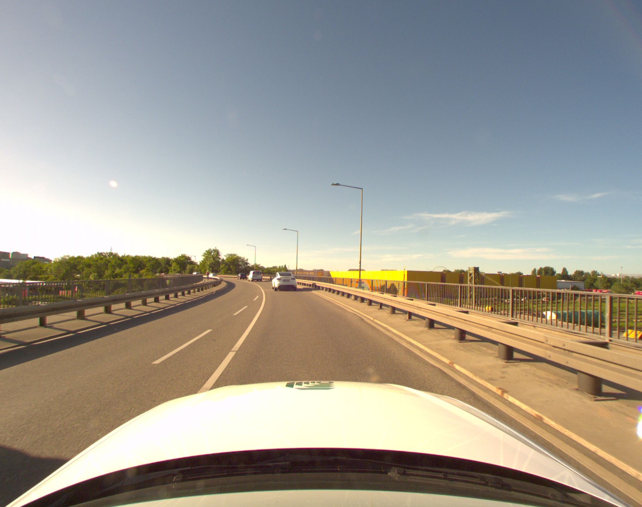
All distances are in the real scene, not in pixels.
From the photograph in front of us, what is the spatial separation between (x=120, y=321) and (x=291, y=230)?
40.5m

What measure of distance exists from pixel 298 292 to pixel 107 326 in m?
14.6

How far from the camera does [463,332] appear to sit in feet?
19.8

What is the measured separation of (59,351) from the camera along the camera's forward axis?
18.0ft

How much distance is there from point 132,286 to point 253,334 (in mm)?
13906

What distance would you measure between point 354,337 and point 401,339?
101 cm

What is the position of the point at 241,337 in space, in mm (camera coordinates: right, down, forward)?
(-1843, 1912, 6511)

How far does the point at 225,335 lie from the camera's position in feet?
22.3

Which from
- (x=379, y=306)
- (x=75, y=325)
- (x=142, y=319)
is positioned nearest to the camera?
(x=75, y=325)

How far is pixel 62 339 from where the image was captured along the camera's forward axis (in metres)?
6.58

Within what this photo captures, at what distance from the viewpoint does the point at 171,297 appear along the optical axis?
1631 cm

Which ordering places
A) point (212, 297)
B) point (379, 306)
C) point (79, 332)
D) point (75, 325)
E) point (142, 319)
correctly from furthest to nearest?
1. point (212, 297)
2. point (379, 306)
3. point (142, 319)
4. point (75, 325)
5. point (79, 332)

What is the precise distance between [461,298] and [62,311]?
12747 millimetres

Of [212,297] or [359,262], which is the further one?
[359,262]

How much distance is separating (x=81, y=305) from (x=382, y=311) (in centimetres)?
965

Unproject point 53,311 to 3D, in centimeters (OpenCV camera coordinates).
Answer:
(-724, 155, 745)

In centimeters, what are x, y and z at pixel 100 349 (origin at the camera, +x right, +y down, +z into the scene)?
(-446, 191, 557)

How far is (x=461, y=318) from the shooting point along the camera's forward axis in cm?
552

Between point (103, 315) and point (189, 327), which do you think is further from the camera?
point (103, 315)

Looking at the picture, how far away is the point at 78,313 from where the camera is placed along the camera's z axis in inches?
382

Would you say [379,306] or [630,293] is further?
[379,306]

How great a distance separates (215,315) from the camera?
33.7 ft

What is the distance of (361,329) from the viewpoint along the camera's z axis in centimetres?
764
